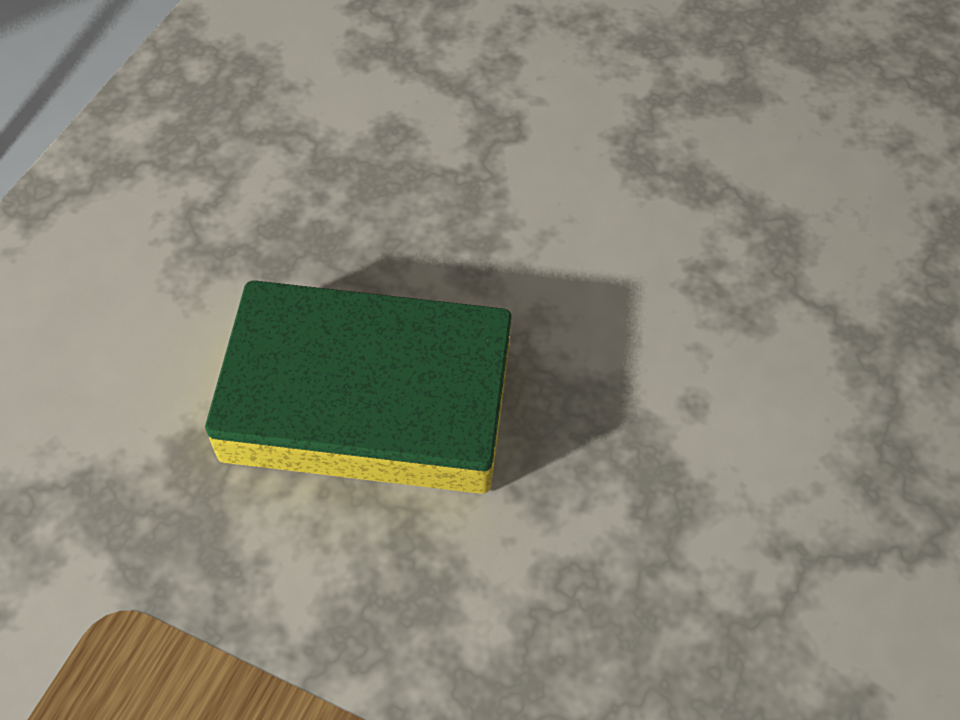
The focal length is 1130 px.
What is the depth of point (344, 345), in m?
0.40
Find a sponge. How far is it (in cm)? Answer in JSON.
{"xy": [362, 386], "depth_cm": 39.3}
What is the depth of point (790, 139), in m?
0.49
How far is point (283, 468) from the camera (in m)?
0.40
